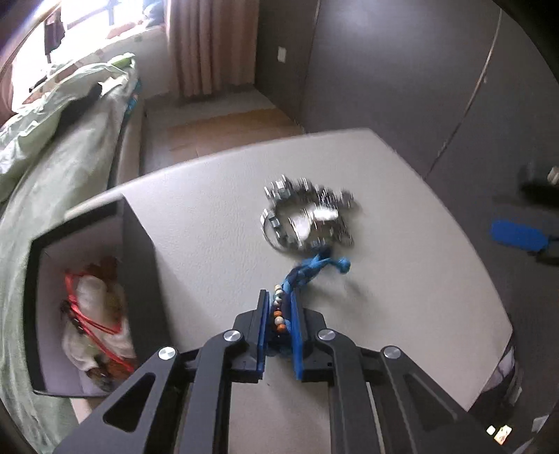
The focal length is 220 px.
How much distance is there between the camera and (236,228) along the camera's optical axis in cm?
17.3

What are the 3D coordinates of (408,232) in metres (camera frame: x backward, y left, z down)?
(-0.187, -0.130, -0.007)

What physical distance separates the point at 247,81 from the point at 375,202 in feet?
5.18

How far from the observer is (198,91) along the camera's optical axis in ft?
3.72

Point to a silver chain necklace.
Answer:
(307,218)

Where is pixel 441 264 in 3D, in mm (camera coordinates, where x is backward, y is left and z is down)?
(-171, -164, 25)

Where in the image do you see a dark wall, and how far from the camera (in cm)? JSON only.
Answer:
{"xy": [419, 87], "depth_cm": 39.9}

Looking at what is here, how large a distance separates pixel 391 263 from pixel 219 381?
0.538 ft

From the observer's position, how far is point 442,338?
13.2 cm

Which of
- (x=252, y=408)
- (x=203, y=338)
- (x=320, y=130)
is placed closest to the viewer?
(x=252, y=408)

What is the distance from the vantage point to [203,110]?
113.3 cm

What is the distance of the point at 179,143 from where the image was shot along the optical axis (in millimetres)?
935

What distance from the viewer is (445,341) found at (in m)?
0.13

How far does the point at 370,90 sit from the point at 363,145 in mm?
543

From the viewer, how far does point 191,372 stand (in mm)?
64

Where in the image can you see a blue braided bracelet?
(311, 269)

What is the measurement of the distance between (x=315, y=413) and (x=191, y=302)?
11.5 centimetres

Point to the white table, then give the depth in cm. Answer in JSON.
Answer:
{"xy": [402, 297], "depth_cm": 15.2}

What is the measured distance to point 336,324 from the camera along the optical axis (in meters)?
0.14

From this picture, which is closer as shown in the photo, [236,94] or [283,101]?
[283,101]

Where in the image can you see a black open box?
[87, 297]

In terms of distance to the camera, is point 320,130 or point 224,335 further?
point 320,130
